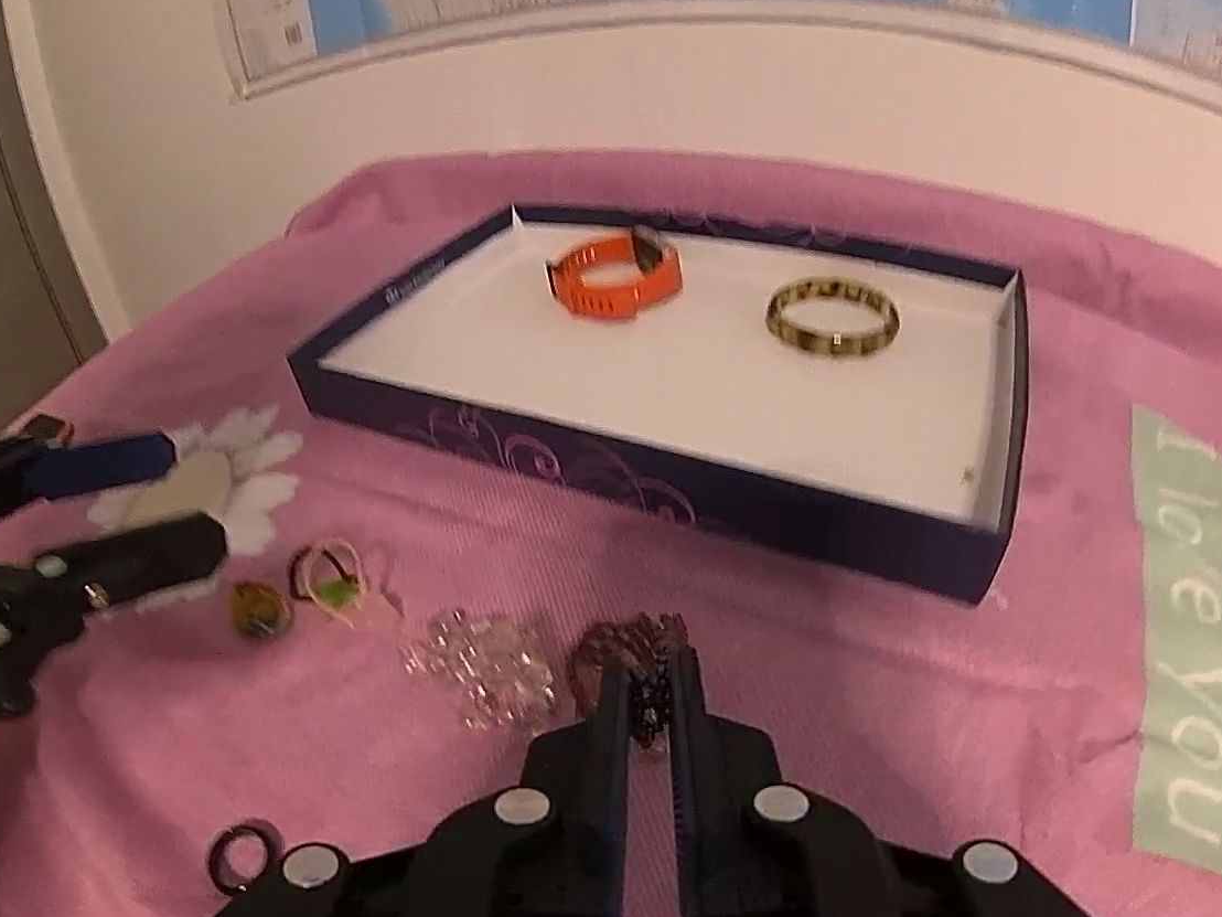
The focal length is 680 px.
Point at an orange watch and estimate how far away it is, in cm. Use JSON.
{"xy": [641, 246], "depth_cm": 34.8}
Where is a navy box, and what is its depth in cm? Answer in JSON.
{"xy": [880, 466], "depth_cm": 23.5}
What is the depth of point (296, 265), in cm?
46.1
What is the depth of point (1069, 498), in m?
0.214
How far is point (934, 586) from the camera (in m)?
0.189
